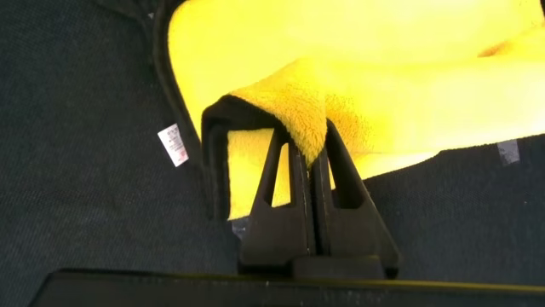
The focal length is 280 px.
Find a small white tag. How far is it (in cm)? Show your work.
Pixel: (173, 143)
Opposite edges: (166, 128), (183, 162)
Span in the image = sqrt((183 - 166)^2 + (162 - 128)^2) = 38 px
True span: about 2.4 cm
Distance = focal length * true span / span in the image = 280 * 2.4 / 38 = 17.7 cm
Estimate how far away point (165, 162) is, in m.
0.175
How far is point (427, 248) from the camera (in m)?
0.224
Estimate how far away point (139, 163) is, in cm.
17.1
